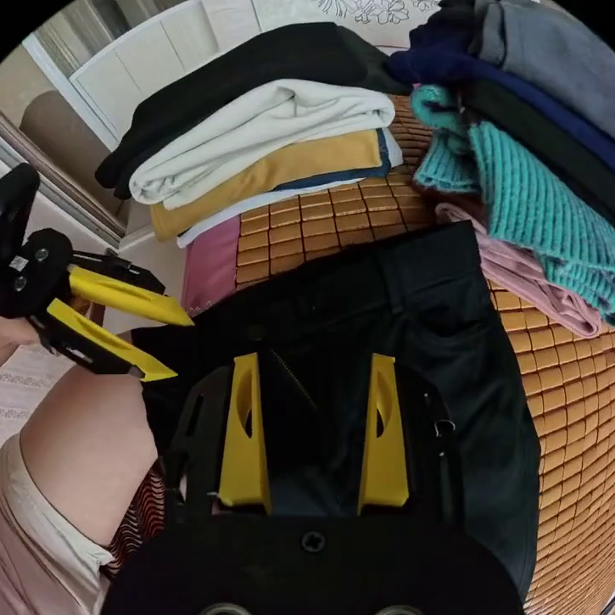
* **sensor-to-point at (x=310, y=556) distance:** 31 mm
* **depth of the point at (x=362, y=531):** 36 mm
* **depth at the point at (x=299, y=522):** 39 mm
* **distance the point at (x=362, y=531) to the point at (x=299, y=522):** 15 mm
* **the point at (x=323, y=537) camera distance:** 36 mm
